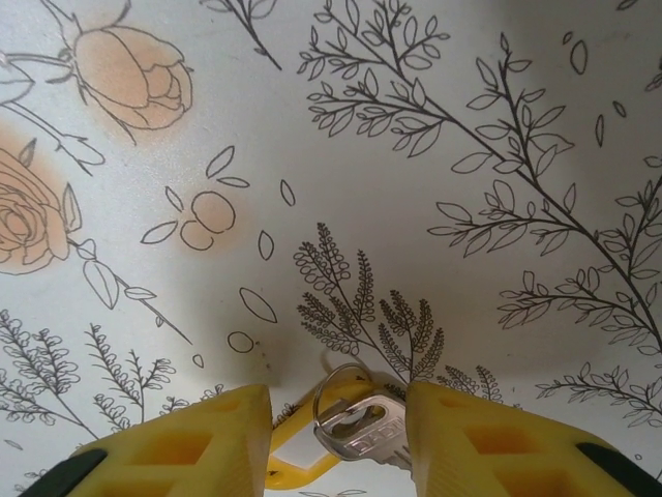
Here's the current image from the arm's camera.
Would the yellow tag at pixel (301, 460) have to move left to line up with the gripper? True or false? False.
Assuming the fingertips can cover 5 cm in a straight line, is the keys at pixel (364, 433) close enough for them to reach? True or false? True.
